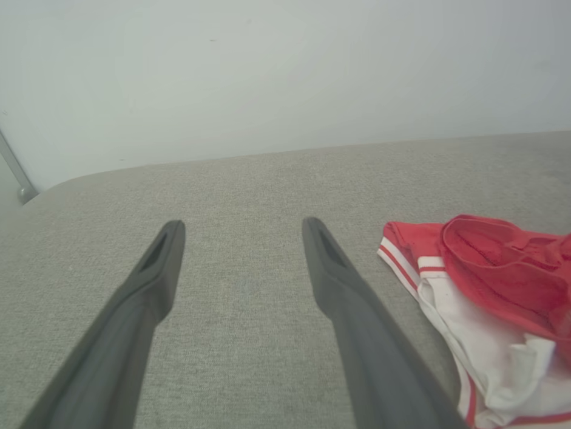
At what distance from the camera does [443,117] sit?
0.659 metres

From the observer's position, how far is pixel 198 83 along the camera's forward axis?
59.9 cm

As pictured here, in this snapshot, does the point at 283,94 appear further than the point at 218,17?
Yes

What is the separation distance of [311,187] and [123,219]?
22.8 cm

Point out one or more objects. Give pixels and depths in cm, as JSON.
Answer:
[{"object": "garment", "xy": [525, 301], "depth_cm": 17.7}]

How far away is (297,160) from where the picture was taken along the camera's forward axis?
17.65 inches

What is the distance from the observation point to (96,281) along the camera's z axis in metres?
0.257

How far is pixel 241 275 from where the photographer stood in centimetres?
25.3

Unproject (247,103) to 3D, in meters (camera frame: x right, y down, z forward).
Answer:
(-0.080, -0.239, 0.627)

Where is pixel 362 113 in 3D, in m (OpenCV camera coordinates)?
(0.166, -0.218, 0.649)

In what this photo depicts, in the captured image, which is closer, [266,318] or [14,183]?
[266,318]

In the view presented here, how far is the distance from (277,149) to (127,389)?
0.656 m

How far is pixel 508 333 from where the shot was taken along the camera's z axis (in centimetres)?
17.1

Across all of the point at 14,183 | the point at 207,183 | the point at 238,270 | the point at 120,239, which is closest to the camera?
the point at 238,270

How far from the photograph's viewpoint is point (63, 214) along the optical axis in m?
0.364

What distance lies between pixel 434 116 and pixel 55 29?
0.802 meters

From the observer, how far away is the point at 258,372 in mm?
192

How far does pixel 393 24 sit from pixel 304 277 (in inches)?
21.15
